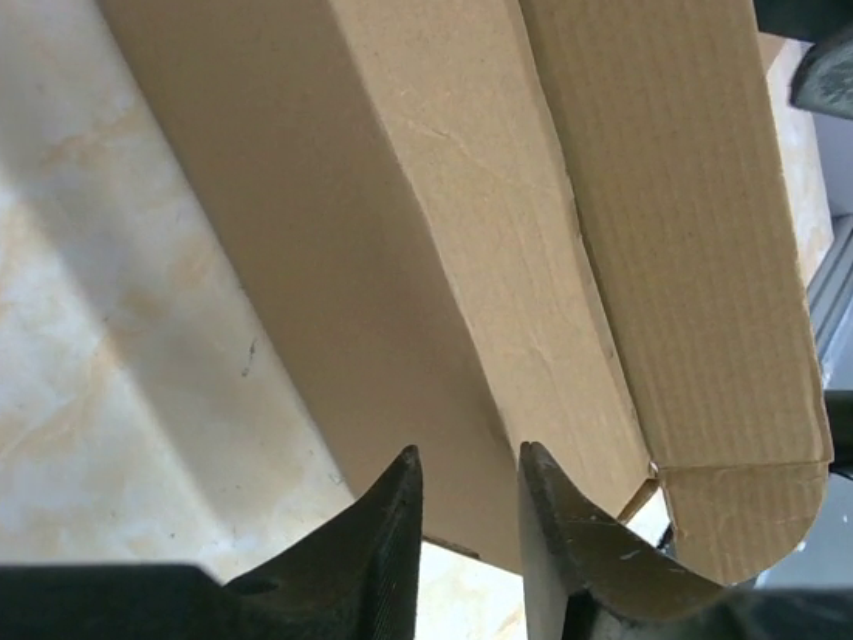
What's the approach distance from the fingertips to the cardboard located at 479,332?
about 2.5 centimeters

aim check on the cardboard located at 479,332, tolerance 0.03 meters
yes

